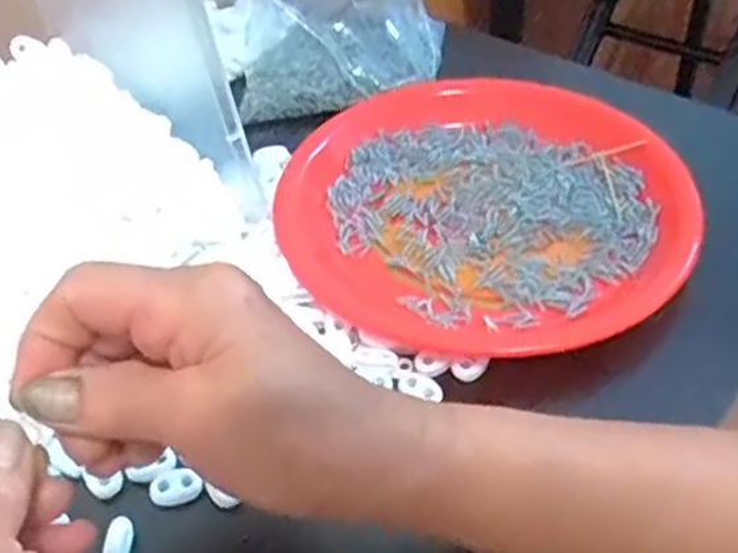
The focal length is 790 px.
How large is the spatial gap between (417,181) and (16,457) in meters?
0.30

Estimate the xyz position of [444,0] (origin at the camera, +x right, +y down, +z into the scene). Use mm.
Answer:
(86, -314, 893)

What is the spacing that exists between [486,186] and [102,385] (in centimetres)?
28.8

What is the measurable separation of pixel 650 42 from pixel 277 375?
2.692 feet

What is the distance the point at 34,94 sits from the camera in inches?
17.29

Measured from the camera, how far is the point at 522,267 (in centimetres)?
42.7

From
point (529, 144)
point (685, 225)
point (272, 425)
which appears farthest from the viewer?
point (529, 144)

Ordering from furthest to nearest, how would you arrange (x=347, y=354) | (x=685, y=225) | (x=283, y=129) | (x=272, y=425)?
(x=283, y=129), (x=685, y=225), (x=347, y=354), (x=272, y=425)

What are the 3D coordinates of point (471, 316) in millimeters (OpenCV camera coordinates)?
(53, 21, 406)

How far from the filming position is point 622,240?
0.44m

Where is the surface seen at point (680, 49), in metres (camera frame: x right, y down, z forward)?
(0.355, -0.259, 0.896)

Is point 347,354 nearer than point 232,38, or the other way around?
point 347,354

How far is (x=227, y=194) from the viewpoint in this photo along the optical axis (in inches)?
17.05

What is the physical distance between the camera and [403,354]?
388 mm

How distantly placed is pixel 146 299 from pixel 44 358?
0.148 feet

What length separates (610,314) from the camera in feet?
1.31

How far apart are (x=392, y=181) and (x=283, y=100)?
0.11 meters

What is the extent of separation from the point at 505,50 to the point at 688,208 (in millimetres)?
512

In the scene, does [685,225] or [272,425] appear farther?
[685,225]

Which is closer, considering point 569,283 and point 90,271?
point 90,271

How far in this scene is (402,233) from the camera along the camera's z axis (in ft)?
1.48

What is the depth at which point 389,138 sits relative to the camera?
0.51 metres

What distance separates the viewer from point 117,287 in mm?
239
